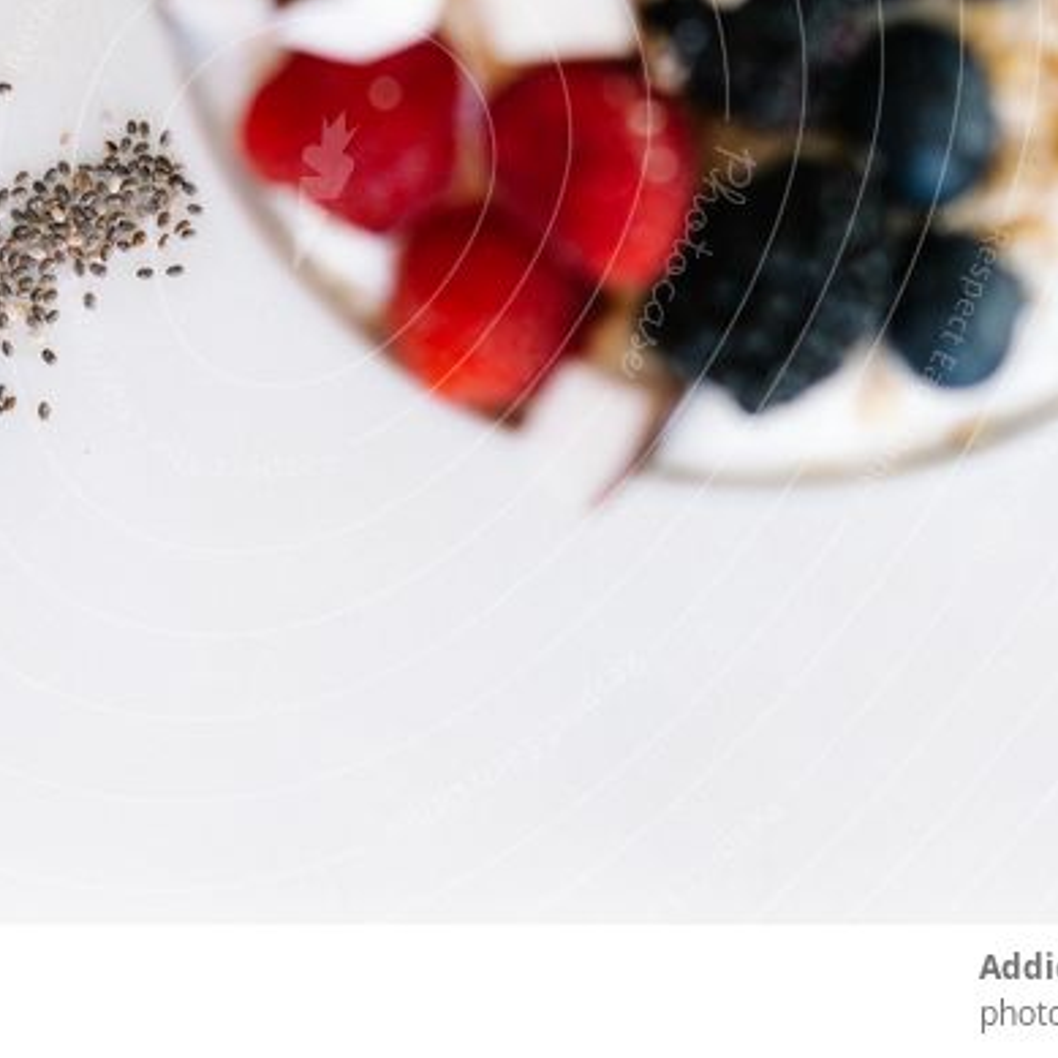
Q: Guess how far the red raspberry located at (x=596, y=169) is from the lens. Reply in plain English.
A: From the viewpoint of this photo, the red raspberry located at (x=596, y=169) is 23.3 centimetres away.
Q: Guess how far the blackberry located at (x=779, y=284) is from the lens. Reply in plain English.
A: From the viewpoint of this photo, the blackberry located at (x=779, y=284) is 23.0 centimetres away.
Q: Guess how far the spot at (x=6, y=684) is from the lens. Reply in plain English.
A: From the viewpoint of this photo, the spot at (x=6, y=684) is 25.8 centimetres away.
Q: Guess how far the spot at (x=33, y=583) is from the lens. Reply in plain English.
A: From the viewpoint of this photo, the spot at (x=33, y=583) is 25.8 centimetres away.
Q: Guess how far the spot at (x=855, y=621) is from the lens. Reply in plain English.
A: From the viewpoint of this photo, the spot at (x=855, y=621) is 26.0 centimetres away.
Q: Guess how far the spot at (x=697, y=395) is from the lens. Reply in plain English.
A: From the viewpoint of this photo, the spot at (x=697, y=395) is 23.8 centimetres away.
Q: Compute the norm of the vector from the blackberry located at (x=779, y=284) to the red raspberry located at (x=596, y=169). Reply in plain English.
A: Straight-line distance, the blackberry located at (x=779, y=284) to the red raspberry located at (x=596, y=169): 2.2 centimetres.
